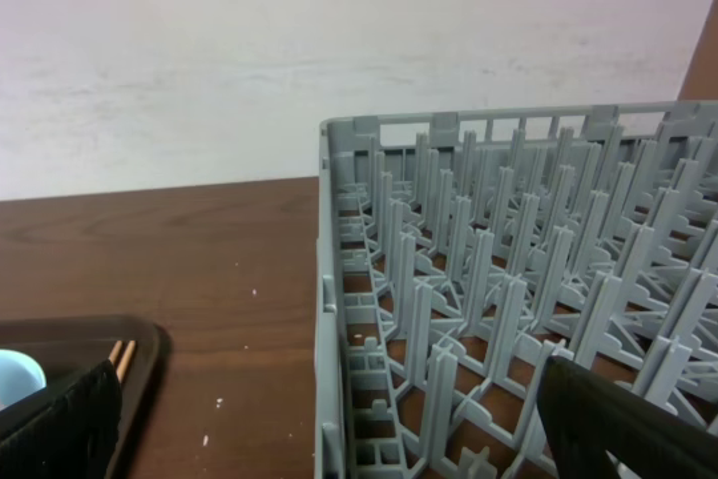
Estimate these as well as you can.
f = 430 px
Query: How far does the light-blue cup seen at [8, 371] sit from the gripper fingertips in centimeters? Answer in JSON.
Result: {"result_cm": 26.8}
